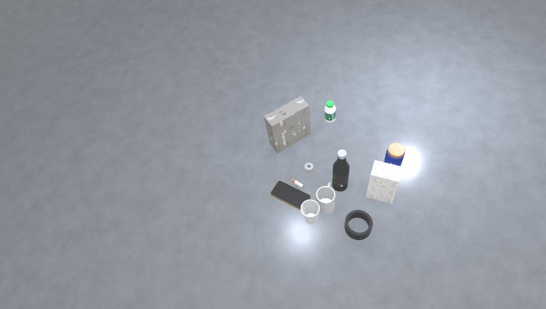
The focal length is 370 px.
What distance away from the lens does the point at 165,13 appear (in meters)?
2.19

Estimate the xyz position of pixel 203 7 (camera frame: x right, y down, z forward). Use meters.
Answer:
(-0.410, -0.871, 2.182)

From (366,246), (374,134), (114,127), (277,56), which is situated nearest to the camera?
(366,246)

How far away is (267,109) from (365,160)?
50.8cm

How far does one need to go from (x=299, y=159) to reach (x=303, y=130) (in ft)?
0.40

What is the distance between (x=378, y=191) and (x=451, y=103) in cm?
58.4

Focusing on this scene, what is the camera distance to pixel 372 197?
4.572 feet

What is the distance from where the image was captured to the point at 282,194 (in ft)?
4.74

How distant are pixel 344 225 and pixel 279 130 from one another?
1.434 ft

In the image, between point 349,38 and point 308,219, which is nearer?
point 308,219

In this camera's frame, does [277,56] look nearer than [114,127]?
No

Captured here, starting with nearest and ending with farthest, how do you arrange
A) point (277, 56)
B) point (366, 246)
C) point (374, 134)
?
point (366, 246) < point (374, 134) < point (277, 56)

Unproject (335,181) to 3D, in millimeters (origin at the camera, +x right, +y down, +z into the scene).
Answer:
(234, 100, 1376)

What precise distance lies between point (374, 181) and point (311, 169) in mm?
280

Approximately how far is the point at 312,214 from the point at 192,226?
46.4 centimetres

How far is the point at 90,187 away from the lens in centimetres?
158.4

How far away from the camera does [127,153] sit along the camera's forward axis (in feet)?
5.44

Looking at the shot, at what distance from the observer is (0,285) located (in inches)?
54.72

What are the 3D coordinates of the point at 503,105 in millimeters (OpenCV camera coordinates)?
(974, -205, 1555)

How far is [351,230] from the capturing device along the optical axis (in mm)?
1292

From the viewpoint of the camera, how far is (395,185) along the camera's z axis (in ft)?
4.14

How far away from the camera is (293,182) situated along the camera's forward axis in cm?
146.9
